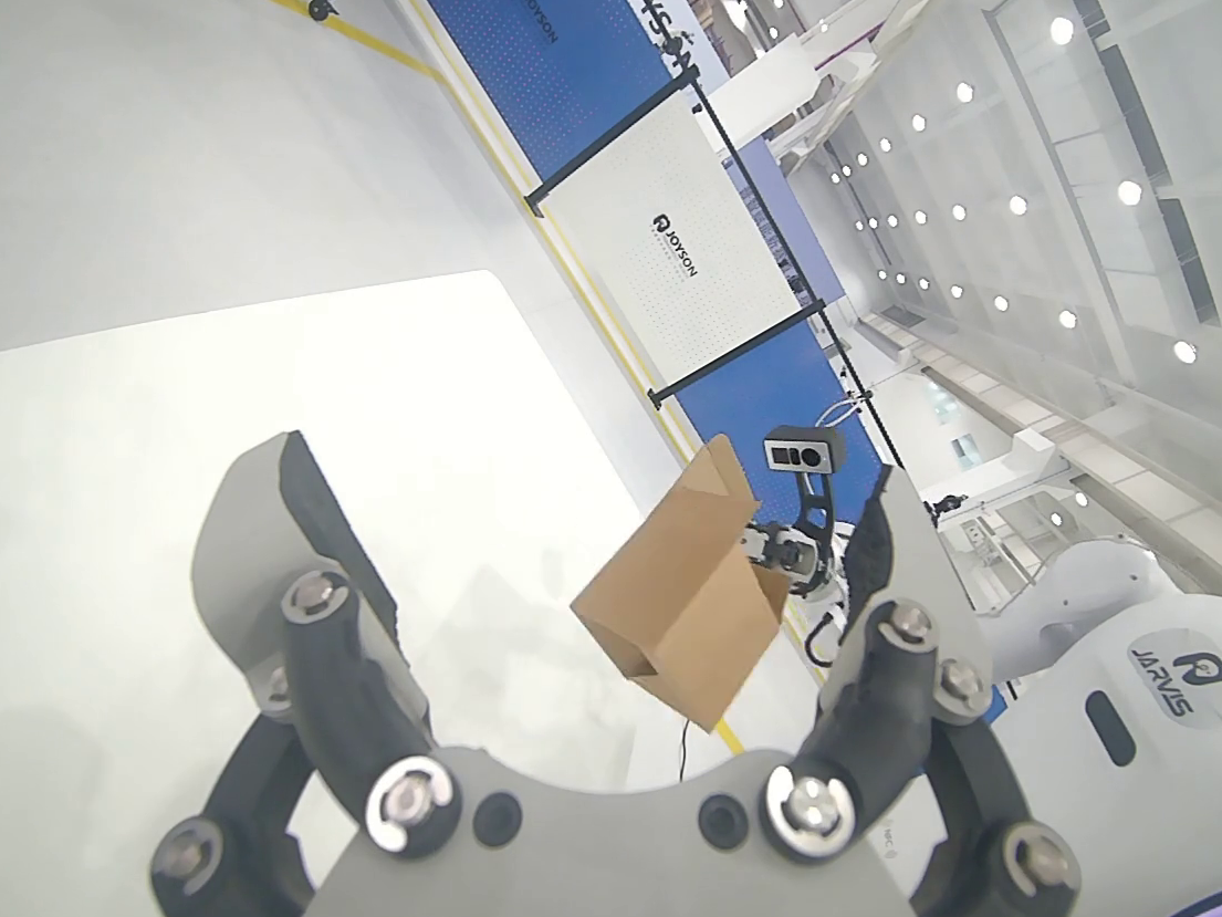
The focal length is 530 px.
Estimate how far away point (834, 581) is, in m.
0.491
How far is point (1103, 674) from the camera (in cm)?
41.5
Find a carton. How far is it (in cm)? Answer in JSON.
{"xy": [693, 607], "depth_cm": 28.5}
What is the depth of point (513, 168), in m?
3.181
